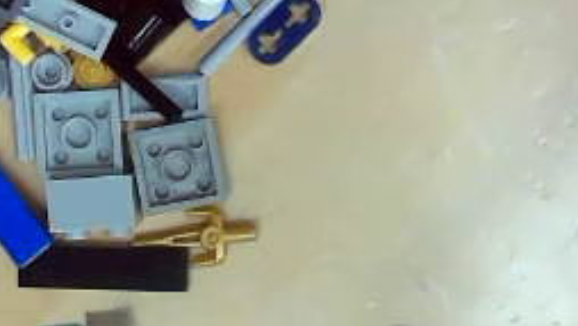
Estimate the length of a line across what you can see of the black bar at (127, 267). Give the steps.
True size ≈ 2.9 cm
Edges: (28, 265), (187, 269)
Apparent size = √((187 − 28)² + (269 − 265)²) = 159 px
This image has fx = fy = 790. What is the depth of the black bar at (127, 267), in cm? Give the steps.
Distance from the camera = focal length × true size ÷ apparent size = 790 × 2.9 ÷ 159 = 14.4 cm
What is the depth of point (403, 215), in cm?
14.9
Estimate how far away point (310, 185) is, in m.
0.148
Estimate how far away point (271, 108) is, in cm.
14.7
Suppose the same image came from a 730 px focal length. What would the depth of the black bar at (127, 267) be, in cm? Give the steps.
Distance from the camera = focal length × true size ÷ apparent size = 730 × 2.9 ÷ 159 = 13.3 cm
